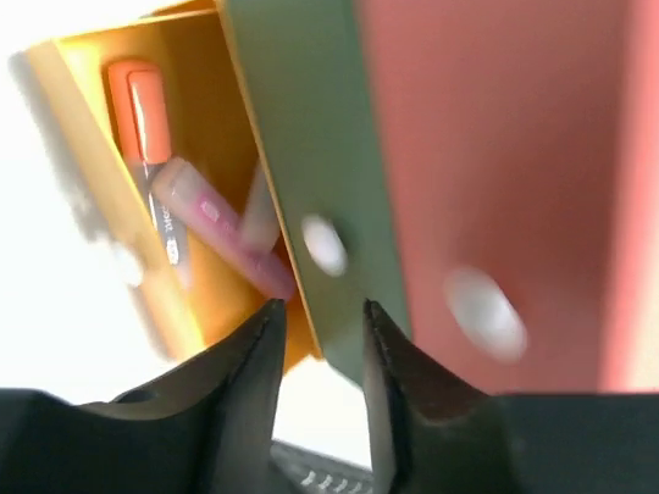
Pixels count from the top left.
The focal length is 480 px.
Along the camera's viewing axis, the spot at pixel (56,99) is 20 centimetres out.
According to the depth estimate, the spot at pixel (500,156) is 11 centimetres from the camera.
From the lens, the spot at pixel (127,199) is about 20 centimetres away.
